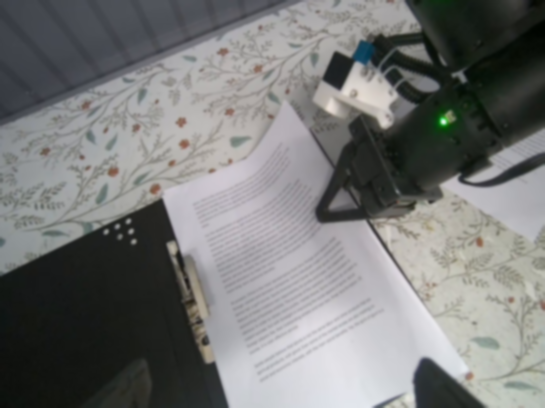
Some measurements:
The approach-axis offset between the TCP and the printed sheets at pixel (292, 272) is 184 mm.
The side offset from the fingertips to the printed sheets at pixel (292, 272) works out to 16 mm to the right.
